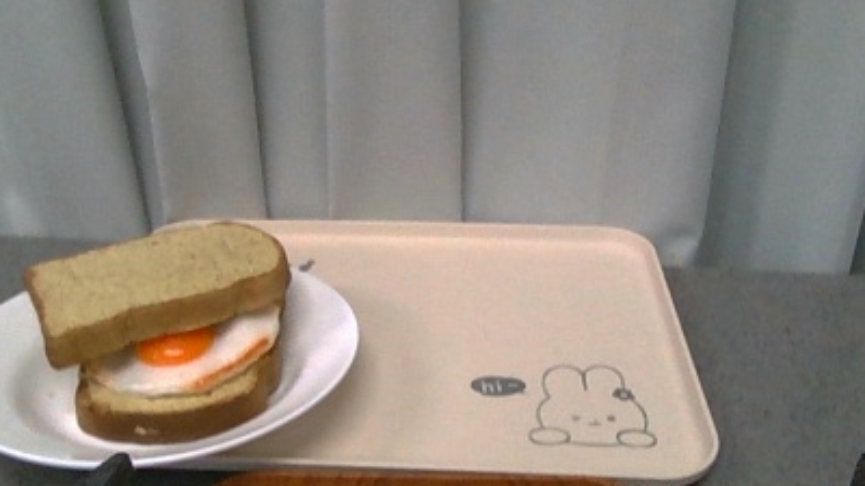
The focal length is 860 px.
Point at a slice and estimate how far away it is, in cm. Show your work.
Position in the image: (109, 413)
Endpoints: (76, 412), (276, 388)
Apparent size = √((276 − 76)² + (412 − 388)²) = 201 px
Physical size ≈ 10.6 cm
Depth = focal length × physical size / apparent size = 860 × 10.6 / 201 = 45.4 cm
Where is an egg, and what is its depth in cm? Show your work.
Position in the image: (176, 363)
Endpoints: (107, 383), (274, 339)
Apparent size = √((274 − 107)² + (383 − 339)²) = 173 px
Physical size ≈ 9.2 cm
Depth = focal length × physical size / apparent size = 860 × 9.2 / 173 = 45.7 cm
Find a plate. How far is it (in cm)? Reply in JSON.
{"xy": [7, 400], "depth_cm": 46.8}
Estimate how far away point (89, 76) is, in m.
0.60
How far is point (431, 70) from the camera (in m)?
0.58
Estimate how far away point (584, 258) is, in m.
0.63
